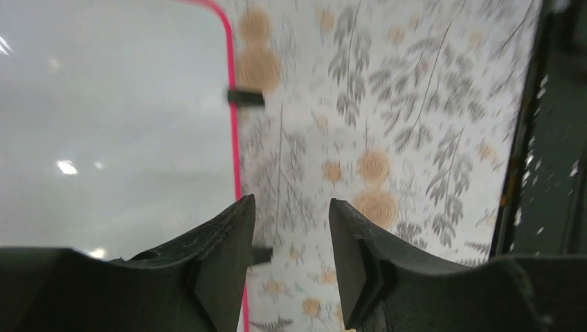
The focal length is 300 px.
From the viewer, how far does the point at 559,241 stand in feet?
0.854

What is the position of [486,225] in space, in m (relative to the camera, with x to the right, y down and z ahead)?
(0.174, 0.051, 0.269)

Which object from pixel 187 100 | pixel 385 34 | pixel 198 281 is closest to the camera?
pixel 198 281

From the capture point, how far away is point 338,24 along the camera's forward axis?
0.880 ft

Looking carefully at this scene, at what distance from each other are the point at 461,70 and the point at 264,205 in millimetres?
217

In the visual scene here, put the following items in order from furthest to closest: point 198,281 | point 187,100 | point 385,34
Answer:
point 187,100 > point 385,34 > point 198,281

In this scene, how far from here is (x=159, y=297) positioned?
5.2cm

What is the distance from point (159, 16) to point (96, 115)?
11.1 cm

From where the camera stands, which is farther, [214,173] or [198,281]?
[214,173]

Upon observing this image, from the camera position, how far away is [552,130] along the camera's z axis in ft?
0.828

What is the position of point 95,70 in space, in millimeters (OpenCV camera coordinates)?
(-180, -89, 266)

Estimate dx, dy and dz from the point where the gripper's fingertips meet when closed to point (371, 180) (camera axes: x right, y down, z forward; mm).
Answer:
(74, -8, 129)

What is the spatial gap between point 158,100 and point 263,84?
0.101 m

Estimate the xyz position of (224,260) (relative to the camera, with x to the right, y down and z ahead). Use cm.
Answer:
(-2.2, 2.9, 9.5)

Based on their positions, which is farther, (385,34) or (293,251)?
(293,251)

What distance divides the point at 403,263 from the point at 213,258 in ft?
0.164

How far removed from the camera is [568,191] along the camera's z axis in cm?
25.5

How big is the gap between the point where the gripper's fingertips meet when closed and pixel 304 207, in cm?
14.2

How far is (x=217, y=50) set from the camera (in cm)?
28.5

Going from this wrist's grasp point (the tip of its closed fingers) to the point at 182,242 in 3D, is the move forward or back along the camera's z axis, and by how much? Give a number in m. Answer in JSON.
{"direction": "back", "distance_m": 0.062}

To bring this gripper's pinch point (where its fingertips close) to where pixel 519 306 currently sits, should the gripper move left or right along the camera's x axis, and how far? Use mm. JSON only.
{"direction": "right", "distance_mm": 26}

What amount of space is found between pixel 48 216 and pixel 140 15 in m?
0.204

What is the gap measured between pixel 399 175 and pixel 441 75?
0.095 m

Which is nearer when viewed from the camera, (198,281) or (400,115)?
(198,281)

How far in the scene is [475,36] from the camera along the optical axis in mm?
254

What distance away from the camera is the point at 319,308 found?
0.298 metres

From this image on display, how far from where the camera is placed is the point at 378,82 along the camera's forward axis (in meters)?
0.269
